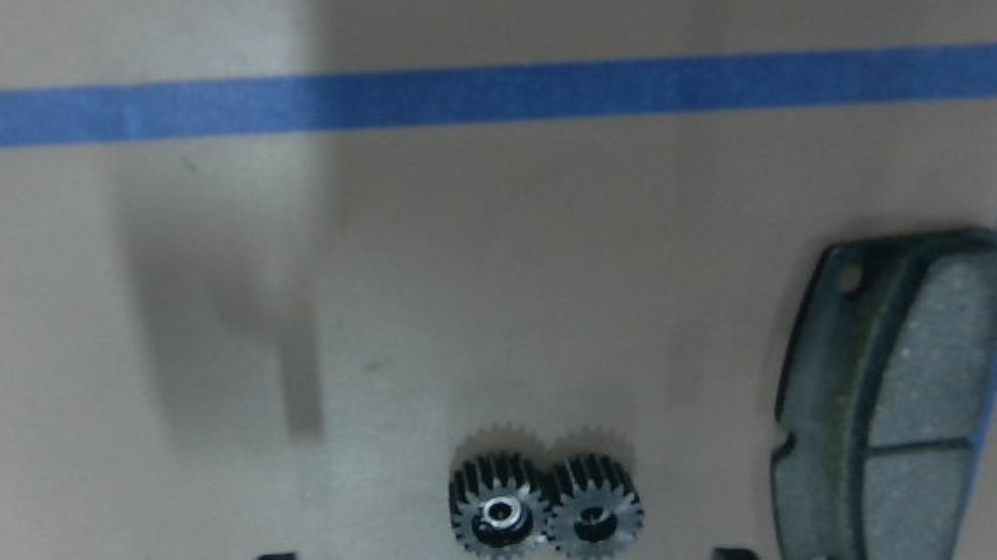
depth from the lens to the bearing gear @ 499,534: 178 millimeters.
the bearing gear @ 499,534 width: 21 millimeters.
